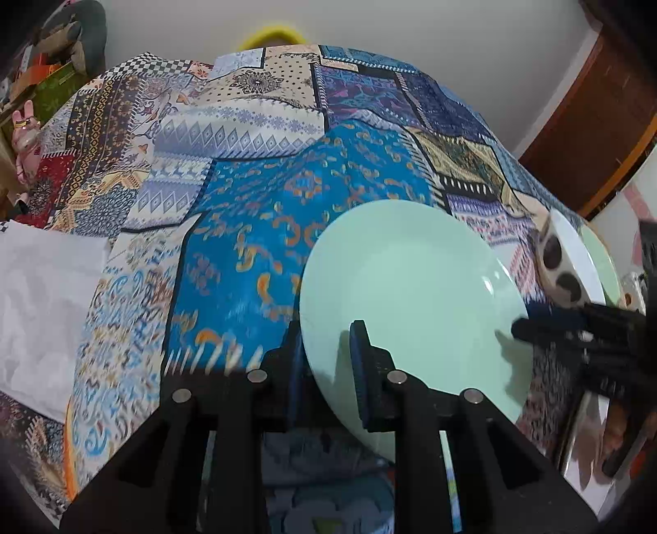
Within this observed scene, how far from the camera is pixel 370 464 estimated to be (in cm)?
9.6

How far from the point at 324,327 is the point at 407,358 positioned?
0.171 feet

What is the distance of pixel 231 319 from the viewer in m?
0.118

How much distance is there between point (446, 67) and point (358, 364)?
1.668 meters

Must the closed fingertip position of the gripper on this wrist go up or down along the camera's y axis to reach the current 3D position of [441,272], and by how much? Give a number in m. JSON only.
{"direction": "up", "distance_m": 0.030}

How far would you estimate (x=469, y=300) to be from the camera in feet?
0.521

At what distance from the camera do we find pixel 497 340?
146 mm

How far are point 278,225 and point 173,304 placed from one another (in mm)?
85

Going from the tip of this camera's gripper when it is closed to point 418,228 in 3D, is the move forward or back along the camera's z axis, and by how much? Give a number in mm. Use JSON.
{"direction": "forward", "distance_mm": 40}

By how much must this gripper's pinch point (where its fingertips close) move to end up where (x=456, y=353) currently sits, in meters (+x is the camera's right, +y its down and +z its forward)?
(0.081, 0.021, 0.007)

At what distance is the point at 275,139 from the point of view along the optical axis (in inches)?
11.67

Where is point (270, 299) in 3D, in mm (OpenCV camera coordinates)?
(-30, 18, 128)

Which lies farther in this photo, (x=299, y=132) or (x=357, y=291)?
(x=299, y=132)

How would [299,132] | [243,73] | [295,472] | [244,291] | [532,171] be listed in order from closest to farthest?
[295,472]
[244,291]
[299,132]
[243,73]
[532,171]

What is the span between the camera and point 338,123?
0.251m

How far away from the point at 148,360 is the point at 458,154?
1.505 ft

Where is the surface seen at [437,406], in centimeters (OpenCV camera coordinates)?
(3.5, 4.6, 6.7)

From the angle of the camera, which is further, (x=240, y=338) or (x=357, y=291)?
(x=357, y=291)

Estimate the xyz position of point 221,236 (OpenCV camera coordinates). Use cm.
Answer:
(-7.1, -1.9, 15.4)

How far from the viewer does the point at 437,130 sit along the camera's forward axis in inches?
14.83

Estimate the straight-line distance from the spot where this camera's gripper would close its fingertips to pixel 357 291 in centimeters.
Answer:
2.8

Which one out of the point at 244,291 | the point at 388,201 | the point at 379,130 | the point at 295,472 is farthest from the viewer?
the point at 379,130

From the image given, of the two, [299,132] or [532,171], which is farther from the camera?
[532,171]

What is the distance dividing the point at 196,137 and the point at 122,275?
185mm

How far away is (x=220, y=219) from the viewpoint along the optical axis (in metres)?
0.176

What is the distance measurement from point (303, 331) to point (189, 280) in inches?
3.33

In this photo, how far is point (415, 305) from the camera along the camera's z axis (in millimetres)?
148
